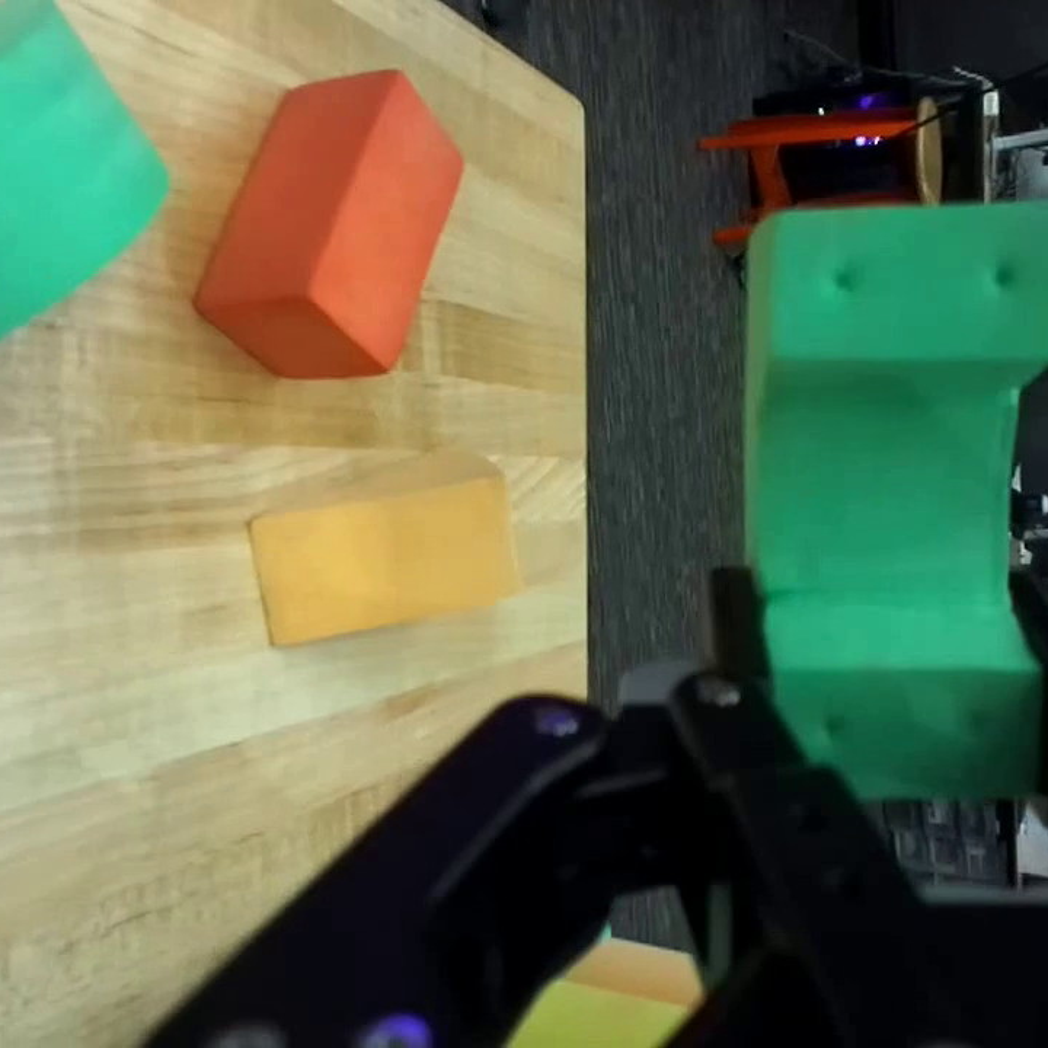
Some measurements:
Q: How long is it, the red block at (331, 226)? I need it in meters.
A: It's about 0.08 meters long.
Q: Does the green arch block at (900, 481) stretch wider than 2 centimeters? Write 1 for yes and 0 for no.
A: 1
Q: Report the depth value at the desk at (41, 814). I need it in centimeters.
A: Roughly 23 centimeters from the viewpoint.
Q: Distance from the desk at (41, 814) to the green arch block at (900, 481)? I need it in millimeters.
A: Around 200 millimeters, point to point.
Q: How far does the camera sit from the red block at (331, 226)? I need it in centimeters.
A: Somewhere near 26 centimeters.
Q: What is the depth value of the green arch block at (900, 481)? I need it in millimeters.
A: I'd estimate 151 millimeters.
